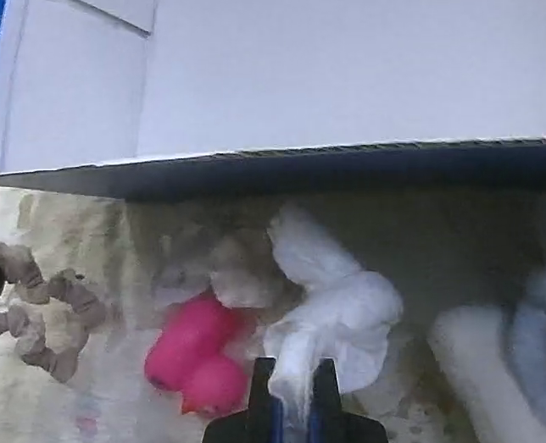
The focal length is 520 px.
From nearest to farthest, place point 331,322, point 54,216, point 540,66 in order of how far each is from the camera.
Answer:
point 331,322, point 540,66, point 54,216

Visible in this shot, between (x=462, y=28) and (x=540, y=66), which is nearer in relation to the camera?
(x=540, y=66)

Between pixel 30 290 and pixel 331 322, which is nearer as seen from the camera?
pixel 331 322

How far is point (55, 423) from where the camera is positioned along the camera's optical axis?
27.3 cm

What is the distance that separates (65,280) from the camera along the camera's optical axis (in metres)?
0.249

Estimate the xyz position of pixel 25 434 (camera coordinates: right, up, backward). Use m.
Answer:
(-0.158, -0.133, -0.284)

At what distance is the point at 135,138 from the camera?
319mm

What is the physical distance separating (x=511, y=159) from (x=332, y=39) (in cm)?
15.6

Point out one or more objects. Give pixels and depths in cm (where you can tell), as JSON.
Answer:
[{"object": "beige ruffled fabric scrunchie", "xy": [44, 326]}, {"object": "crumpled white cloth", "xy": [332, 309], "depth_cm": 14.2}]

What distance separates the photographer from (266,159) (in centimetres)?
12.7

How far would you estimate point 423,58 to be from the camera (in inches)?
8.75

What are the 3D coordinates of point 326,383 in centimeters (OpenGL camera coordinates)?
(1.2, -3.6, -11.0)

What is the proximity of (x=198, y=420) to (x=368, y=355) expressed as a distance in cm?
12.0

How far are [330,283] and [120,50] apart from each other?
22.8 centimetres

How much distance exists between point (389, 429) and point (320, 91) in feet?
0.519

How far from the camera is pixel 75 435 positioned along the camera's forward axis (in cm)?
26.1

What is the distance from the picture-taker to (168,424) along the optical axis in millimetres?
236

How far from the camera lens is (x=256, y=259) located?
20.5cm
